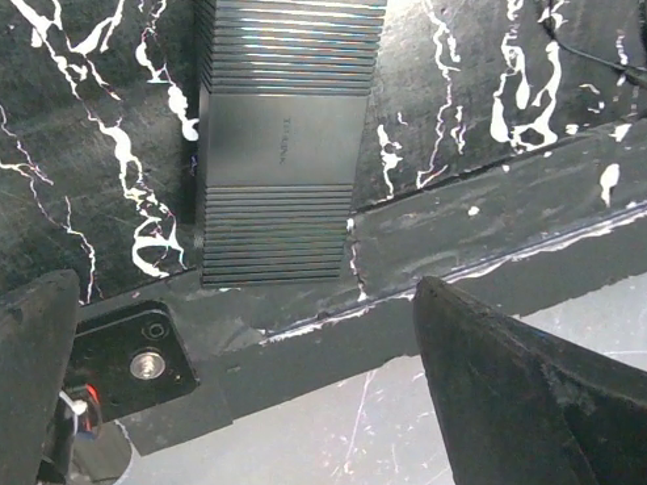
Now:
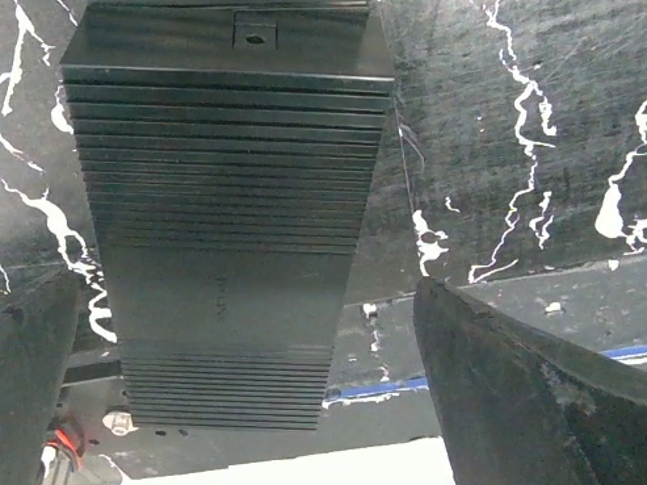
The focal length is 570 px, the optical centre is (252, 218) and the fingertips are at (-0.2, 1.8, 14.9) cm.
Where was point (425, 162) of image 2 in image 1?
[384, 84]
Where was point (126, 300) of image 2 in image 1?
[223, 144]
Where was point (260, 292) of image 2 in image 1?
[313, 130]
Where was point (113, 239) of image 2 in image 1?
[220, 88]
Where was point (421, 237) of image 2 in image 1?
[384, 148]
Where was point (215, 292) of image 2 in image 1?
[282, 133]
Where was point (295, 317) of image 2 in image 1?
[334, 155]
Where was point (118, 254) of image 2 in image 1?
[226, 100]
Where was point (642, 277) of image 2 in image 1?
[525, 179]
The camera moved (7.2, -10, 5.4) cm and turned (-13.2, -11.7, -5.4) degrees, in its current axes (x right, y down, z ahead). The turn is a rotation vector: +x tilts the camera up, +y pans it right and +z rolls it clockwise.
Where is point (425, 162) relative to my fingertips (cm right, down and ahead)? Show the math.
In image 1: (384, 84)
Lens distortion: small
Corrected for the turn = (384, 84) rotated by (13.2, 11.7, 5.4) degrees = (555, -61)
Shift in y = -61 - 162 = -223 px
Pixels from centre = -61 - 218 = -279 px
Depth = (focal length * move down - pixels from centre * move ahead) / shift = (570 * (-10) - (-279) * 5.4) / (-223) = (-5700 - (-1506.6)) / (-223) = -4193.4 / (-223) = 18.8 cm
Right of the camera = (x - centre x) * depth / focal length = (425 - 252) * 18.8 / 570 = 5.7 cm
Down from the camera = (y - centre y) * depth / focal length = (162 - 218) * 18.8 / 570 = -1.8 cm
From the fingertips = (right, down, depth) - fingertips = (5.7, -1.8, 18.8) - (-0.2, 1.8, 14.9) = (5.9, -3.6, 3.9) cm
Would the fingertips close on that exact spot? no
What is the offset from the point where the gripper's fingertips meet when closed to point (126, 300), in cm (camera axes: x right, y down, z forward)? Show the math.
In image 1: (223, 144)
Lens distortion: small
Corrected for the turn = (223, 144) rotated by (13.2, 11.7, 5.4) degrees = (356, 5)
Shift in y = 5 - 300 = -295 px
Pixels from centre = 5 - 218 = -213 px
Depth = (focal length * move down - pixels from centre * move ahead) / shift = (570 * (-10) - (-213) * 5.4) / (-295) = (-5700 - (-1150.2)) / (-295) = -4549.8 / (-295) = 15.4 cm
Right of the camera = (x - centre x) * depth / focal length = (126 - 252) * 15.4 / 570 = -3.4 cm
Down from the camera = (y - centre y) * depth / focal length = (300 - 218) * 15.4 / 570 = 2.2 cm
From the fingertips = (right, down, depth) - fingertips = (-3.4, 2.2, 15.4) - (-0.2, 1.8, 14.9) = (-3.2, 0.4, 0.5) cm
Would the fingertips close on that exact spot? maybe
